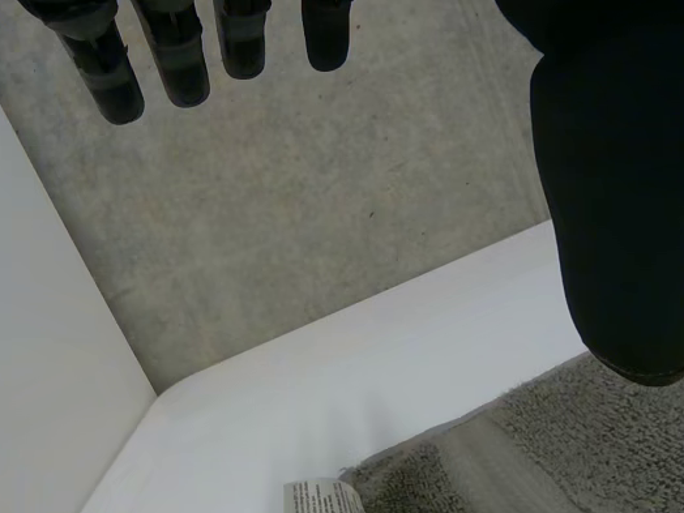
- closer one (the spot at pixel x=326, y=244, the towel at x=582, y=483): towel at x=582, y=483
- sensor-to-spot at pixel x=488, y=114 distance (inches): 26
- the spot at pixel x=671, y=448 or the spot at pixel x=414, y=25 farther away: spot at pixel x=414, y=25
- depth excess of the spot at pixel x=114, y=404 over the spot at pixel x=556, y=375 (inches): 9
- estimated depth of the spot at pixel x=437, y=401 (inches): 14
